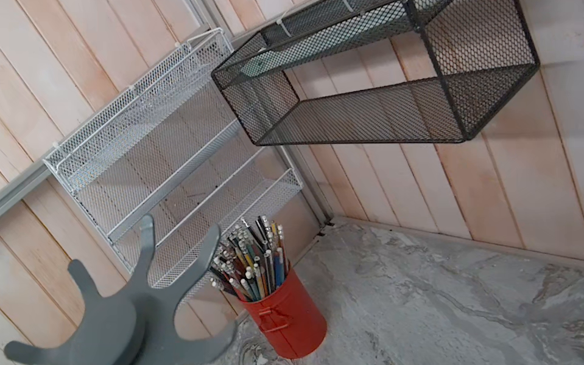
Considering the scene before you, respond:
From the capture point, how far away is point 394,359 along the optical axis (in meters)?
0.582

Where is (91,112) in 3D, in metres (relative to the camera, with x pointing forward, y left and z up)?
(0.628, 0.335, 0.113)

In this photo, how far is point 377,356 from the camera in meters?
0.594

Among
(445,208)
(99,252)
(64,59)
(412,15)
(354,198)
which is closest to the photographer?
(412,15)

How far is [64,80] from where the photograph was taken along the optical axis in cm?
59.9

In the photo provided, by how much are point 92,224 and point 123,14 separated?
1.123 ft

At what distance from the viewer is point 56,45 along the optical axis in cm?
58.9

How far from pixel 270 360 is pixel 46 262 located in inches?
15.63

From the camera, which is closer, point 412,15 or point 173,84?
point 412,15

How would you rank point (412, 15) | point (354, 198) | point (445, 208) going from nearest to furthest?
point (412, 15)
point (445, 208)
point (354, 198)

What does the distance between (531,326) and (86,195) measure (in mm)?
593

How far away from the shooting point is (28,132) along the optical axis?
56.8 cm

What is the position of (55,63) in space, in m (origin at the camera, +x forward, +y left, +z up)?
(0.589, 0.380, 0.184)

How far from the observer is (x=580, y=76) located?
1.657 ft

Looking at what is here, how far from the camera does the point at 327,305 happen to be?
2.315ft

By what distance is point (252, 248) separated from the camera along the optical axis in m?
0.592

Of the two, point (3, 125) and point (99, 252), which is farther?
point (99, 252)

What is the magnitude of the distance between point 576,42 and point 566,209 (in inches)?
7.75

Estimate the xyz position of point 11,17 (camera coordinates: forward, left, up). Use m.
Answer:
(0.546, 0.431, 0.245)

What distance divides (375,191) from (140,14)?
49.6cm

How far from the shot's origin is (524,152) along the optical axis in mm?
594

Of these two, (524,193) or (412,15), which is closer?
(412,15)

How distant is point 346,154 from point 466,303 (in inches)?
11.08
